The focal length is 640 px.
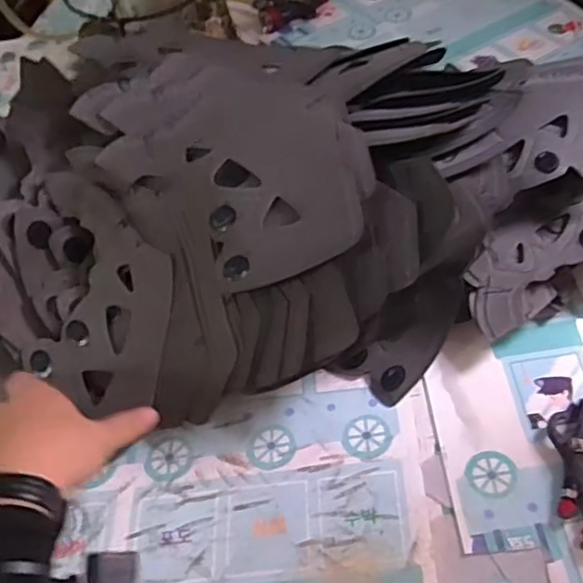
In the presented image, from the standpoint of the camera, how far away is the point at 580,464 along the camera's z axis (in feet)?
1.484

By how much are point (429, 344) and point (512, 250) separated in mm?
118

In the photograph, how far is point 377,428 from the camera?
52.2 cm

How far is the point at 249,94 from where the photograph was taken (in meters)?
0.573

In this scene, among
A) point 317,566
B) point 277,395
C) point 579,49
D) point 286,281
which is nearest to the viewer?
point 317,566

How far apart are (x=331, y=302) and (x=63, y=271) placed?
25.6 cm

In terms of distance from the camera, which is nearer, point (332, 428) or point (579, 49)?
point (332, 428)

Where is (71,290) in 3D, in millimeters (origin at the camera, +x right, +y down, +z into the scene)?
(-188, 1, 591)

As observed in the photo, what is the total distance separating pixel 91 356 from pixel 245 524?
7.88 inches

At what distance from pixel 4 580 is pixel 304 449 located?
244 millimetres

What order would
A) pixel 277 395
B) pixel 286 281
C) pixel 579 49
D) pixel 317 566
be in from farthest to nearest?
1. pixel 579 49
2. pixel 277 395
3. pixel 286 281
4. pixel 317 566

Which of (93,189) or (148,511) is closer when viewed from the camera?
(148,511)

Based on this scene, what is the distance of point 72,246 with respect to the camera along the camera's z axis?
0.597 meters

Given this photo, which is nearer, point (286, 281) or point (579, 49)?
point (286, 281)

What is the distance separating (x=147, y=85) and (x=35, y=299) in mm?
206

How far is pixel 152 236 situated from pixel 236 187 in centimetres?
8.5

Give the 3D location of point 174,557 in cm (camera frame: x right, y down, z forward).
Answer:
(-8.8, 20.2, 48.2)

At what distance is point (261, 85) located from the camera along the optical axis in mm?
576

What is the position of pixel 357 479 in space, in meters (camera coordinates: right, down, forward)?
(0.053, 0.150, 0.495)

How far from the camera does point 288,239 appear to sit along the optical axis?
50.6 cm

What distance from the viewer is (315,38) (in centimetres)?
95.8

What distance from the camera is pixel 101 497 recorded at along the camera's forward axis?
522 mm

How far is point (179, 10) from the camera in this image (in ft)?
2.911
